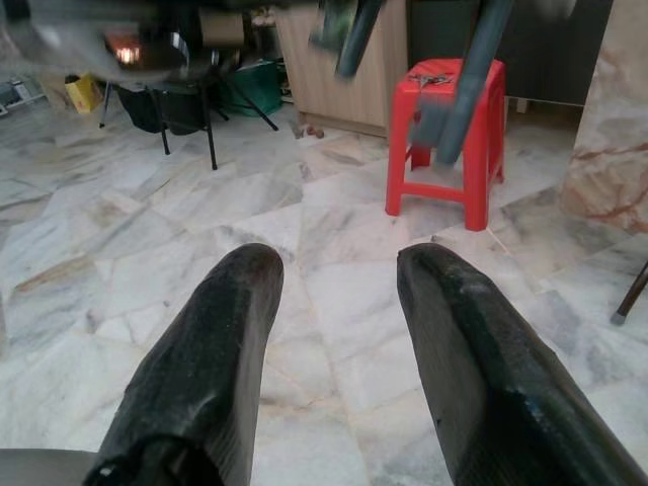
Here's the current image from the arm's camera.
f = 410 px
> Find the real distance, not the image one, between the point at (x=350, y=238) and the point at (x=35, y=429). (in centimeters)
102.1 cm
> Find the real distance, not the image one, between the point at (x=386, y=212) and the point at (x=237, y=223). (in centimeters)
56.7 cm
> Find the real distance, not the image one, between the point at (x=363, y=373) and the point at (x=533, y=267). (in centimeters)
57.9 cm
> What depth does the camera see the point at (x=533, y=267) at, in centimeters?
115.2 cm
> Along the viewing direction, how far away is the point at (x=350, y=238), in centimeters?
137.5 cm
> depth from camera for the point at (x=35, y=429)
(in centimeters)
103.7 cm
